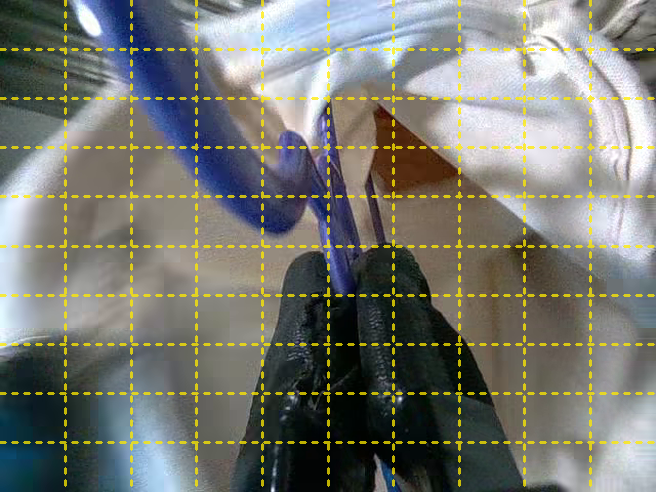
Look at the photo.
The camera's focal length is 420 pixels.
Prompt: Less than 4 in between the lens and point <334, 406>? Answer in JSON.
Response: {"estimate": true}

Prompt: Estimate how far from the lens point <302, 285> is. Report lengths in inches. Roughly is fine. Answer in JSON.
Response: {"estimate_in": 3}

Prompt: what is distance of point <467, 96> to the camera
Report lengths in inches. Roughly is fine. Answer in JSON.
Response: {"estimate_in": 5}

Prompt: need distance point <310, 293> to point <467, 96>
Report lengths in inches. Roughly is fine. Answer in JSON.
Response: {"estimate_in": 4}

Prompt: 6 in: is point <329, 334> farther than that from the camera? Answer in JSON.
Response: {"estimate": false}

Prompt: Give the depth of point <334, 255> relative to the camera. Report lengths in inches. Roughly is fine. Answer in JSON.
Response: {"estimate_in": 3}

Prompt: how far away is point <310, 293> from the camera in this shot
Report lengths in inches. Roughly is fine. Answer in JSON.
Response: {"estimate_in": 3}

